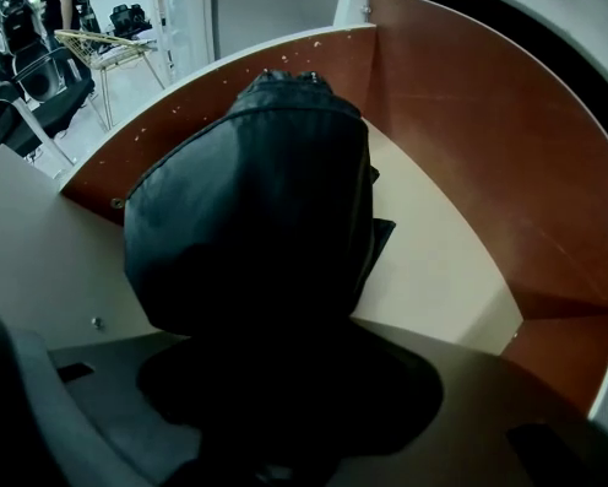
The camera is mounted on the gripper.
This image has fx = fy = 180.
Prompt: Let me know the depth of the surface at (435,212).
Response: 0.145 m or so.

Prompt: How far is the dark folded umbrella at (255,198) located from the surface at (124,188)?
Response: approx 0.118 m

Prompt: Estimate the distance from the camera to the dark folded umbrella at (255,198).
Response: 0.071 m from the camera.

Prompt: What's the spatial distance between the surface at (425,286) and the surface at (242,133)?
Response: 0.160 m or so.

Prompt: How far away from the viewer does the surface at (434,96) sit?
Response: Estimated at 0.099 m.

Prompt: Measured from the camera, is the surface at (242,133) farther than the surface at (381,286)? (yes/no)
Response: No.

